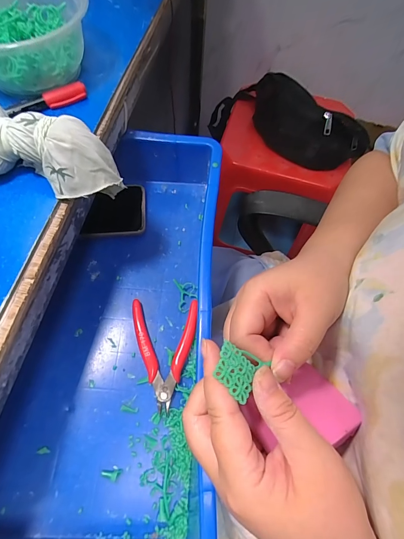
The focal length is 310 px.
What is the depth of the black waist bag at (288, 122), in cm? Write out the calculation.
Opposite edges: (218, 103), (370, 149)
Real size parallel to the image plane ~ 35.5 cm
Size in the image = sqrt((370 - 218)**2 + (149 - 103)**2) = 159 px
Depth = focal length * real size / size in the image = 310 * 35.5 / 159 = 69.2 cm
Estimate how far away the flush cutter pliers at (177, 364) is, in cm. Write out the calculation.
Opposite edges: (196, 300), (160, 411)
Real size parallel to the image plane ~ 13.0 cm
Size in the image = sqrt((196 - 160)**2 + (411 - 300)**2) = 117 px
Depth = focal length * real size / size in the image = 310 * 13.0 / 117 = 34.4 cm
